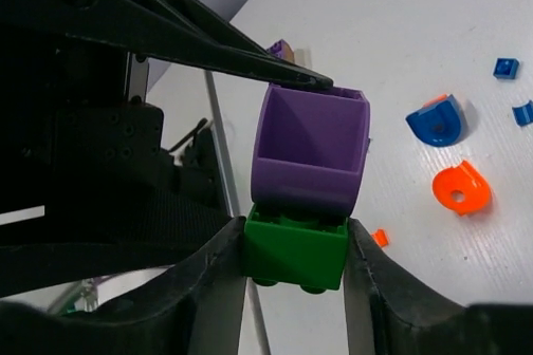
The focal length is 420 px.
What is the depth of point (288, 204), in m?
0.124
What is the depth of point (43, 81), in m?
0.137
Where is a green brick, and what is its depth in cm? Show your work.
Position in the image: (289, 247)
Opposite edges: (289, 282), (299, 214)
Span in the image = sqrt((299 - 289)^2 + (282 - 214)^2) = 69 px
Physical span ≈ 2.1 cm
Distance from the camera = focal length * physical span / span in the image = 420 * 2.1 / 69 = 12.8 cm
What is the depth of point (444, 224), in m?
0.383
